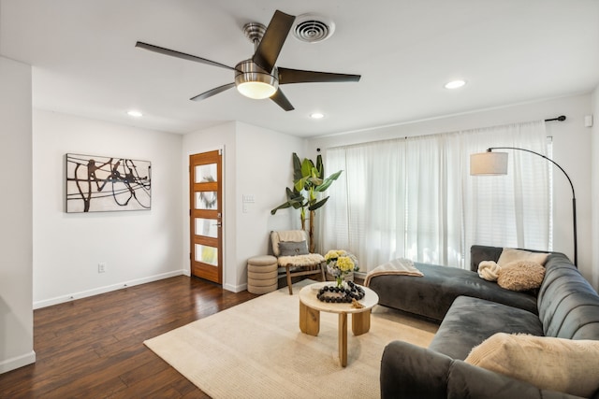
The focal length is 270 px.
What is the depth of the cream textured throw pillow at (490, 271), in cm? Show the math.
Opposite edges: (477, 270), (499, 270)
Real size ≈ 23.4 cm
Size in the image = 499 - 477 = 22 px
Depth = focal length × real size / size in the image = 270 × 23.4 / 22 = 287.2 cm
